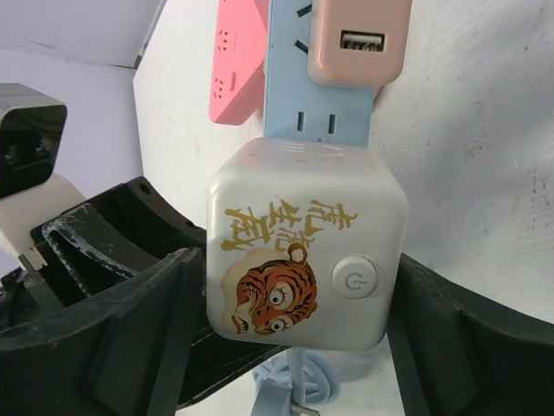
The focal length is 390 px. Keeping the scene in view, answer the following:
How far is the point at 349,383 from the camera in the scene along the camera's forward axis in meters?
0.30

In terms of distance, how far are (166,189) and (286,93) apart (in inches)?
22.10

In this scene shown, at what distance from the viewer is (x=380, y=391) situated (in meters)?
0.28

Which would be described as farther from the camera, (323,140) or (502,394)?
(323,140)

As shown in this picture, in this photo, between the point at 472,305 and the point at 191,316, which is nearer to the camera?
the point at 472,305

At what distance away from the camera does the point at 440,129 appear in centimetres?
23.2

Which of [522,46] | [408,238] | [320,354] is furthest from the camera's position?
[320,354]

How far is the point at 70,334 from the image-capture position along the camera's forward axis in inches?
2.78

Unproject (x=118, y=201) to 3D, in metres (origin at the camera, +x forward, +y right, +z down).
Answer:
(0.211, -0.083, -0.004)

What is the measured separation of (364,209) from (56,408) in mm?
79

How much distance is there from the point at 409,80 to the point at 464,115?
4.9cm

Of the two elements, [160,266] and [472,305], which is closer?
[472,305]

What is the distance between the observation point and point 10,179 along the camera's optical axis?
171mm

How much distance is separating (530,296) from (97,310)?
0.20 m

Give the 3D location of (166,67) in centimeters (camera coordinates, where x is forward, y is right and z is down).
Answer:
(67.2, -18.6, -23.8)

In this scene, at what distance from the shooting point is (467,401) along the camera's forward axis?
0.07 meters

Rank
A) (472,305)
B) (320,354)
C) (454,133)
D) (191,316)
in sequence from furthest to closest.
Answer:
(320,354)
(454,133)
(191,316)
(472,305)

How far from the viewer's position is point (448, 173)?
0.23 meters

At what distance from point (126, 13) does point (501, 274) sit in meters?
0.77

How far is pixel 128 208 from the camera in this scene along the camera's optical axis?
0.21 metres

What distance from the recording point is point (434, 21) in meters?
0.23

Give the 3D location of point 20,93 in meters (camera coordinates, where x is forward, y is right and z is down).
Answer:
(0.171, -0.109, -0.049)

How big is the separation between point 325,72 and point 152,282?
0.08 m
